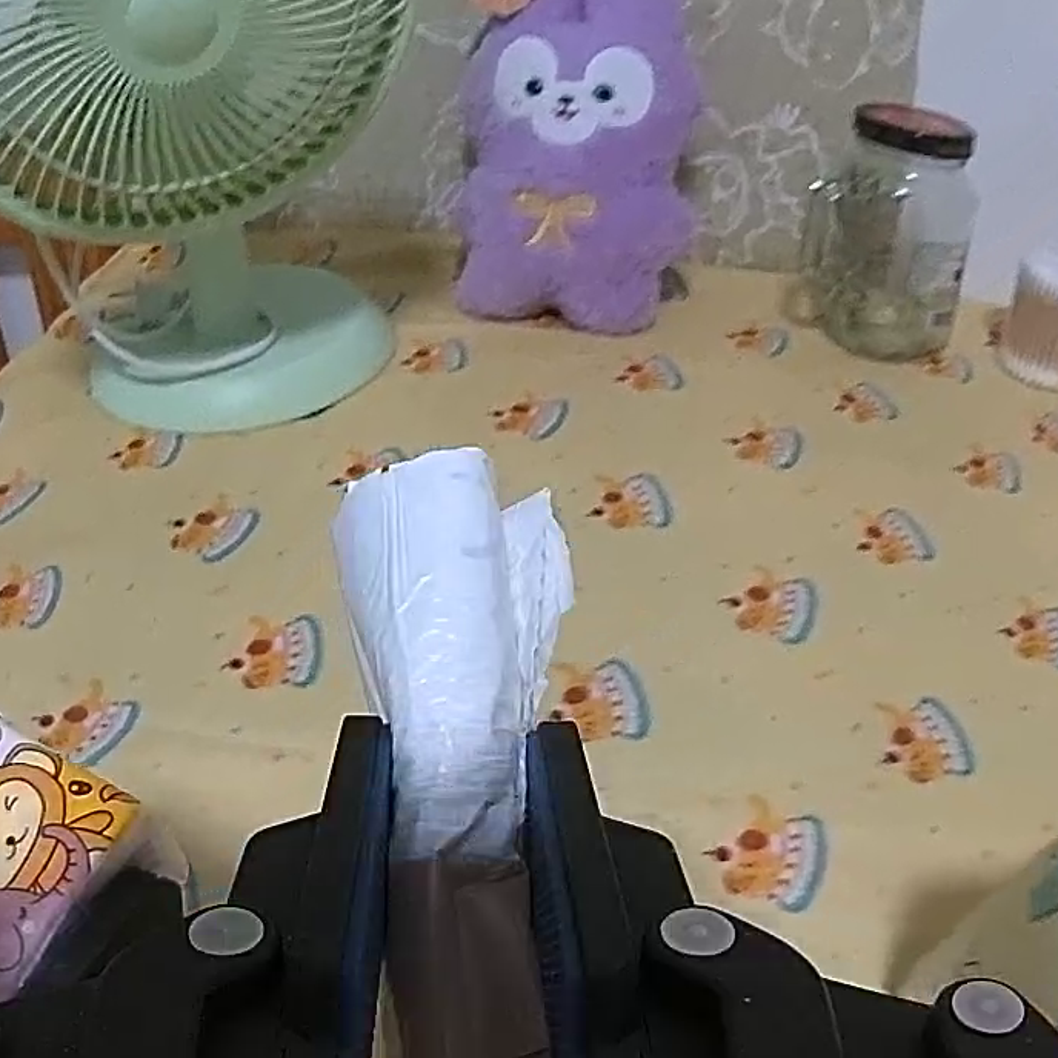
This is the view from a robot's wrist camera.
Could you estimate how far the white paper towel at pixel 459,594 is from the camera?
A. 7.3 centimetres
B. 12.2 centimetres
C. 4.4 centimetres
B. 12.2 centimetres
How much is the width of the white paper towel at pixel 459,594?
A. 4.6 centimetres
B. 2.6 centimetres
B. 2.6 centimetres
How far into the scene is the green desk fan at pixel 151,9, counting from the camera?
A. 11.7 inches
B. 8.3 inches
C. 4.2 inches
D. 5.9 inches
A. 11.7 inches
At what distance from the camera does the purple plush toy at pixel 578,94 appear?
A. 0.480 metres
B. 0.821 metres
A. 0.480 metres
